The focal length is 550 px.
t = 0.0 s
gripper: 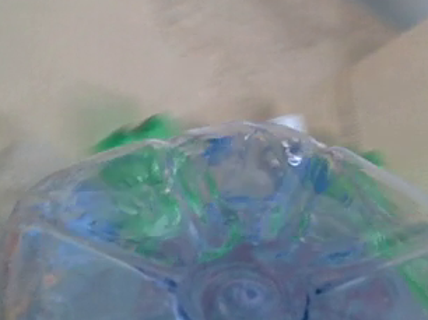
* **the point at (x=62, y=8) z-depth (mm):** 419
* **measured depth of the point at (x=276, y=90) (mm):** 565
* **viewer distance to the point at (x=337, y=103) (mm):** 633
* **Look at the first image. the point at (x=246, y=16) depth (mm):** 574
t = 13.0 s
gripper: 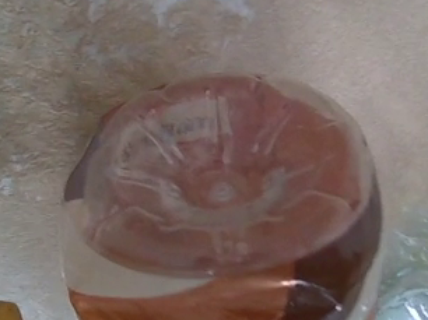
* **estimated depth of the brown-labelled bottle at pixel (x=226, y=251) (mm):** 83
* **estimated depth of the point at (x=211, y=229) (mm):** 86
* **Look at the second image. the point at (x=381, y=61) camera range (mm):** 158
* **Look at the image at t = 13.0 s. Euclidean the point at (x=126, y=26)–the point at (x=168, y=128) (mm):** 30
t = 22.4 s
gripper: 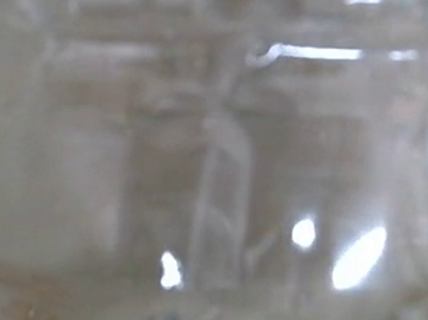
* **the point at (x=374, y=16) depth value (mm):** 99
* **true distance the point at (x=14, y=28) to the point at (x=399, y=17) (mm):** 70
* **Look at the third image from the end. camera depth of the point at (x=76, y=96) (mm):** 403
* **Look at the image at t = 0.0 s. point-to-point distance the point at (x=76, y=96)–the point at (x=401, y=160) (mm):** 351
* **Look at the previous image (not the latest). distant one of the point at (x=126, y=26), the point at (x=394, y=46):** point at (x=394, y=46)
